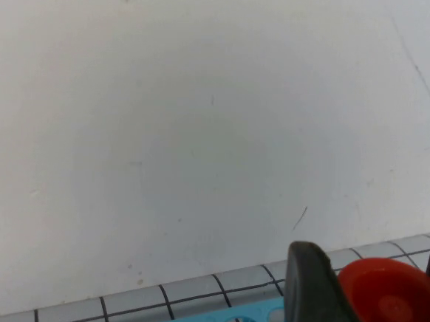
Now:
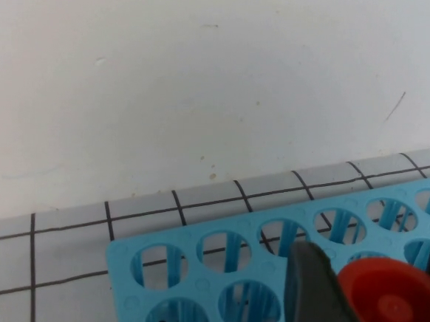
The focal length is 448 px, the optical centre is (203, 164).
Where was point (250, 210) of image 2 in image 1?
[172, 317]
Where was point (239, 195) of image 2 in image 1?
[163, 301]
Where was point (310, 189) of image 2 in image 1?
[227, 294]
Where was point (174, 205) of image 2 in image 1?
[101, 313]
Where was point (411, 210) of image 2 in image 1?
out of view
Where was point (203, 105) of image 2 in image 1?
[129, 223]
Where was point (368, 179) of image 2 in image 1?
[278, 284]
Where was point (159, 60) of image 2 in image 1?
[89, 189]
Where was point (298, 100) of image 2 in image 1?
[215, 215]
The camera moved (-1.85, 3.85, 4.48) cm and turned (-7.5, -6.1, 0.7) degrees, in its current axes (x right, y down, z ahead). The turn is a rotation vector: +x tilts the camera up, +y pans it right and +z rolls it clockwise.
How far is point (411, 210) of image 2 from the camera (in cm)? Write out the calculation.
Same point in image 1: out of view, so can't triangulate
Estimated depth ~ 25.5 cm
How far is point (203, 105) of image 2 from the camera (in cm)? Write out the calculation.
Same point in image 1: (129, 223)
Lens distortion: small
Corrected for the turn = (129, 223) rotated by (7.5, 6.1, -0.7) degrees = (178, 164)
Disparity in y = 164 - 105 = 59 px
Pixels from centre = 164 - 164 = 0 px
Depth = (focal length * move down - pixels from centre * move ahead) / disparity = (448 * 3.85 - 0 * 4.48) / 59 = (1724.8 - 0) / 59 = 1724.8 / 59 = 29.2 cm
